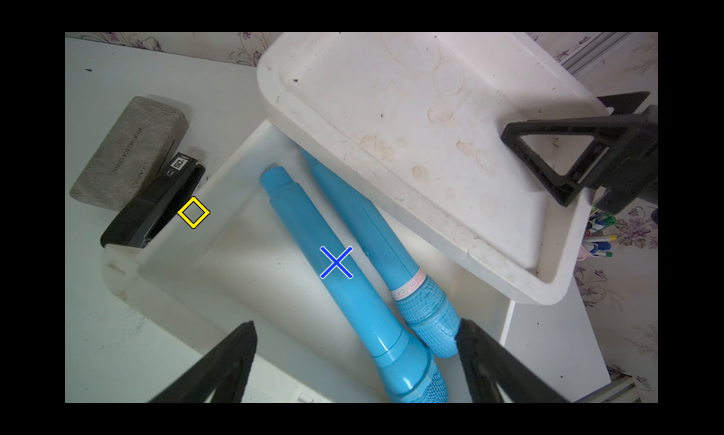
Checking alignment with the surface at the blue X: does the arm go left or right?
left
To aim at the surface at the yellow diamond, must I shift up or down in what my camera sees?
up
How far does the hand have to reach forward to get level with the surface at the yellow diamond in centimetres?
5.4
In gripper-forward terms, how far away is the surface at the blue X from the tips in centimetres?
7.5
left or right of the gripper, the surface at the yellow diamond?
left
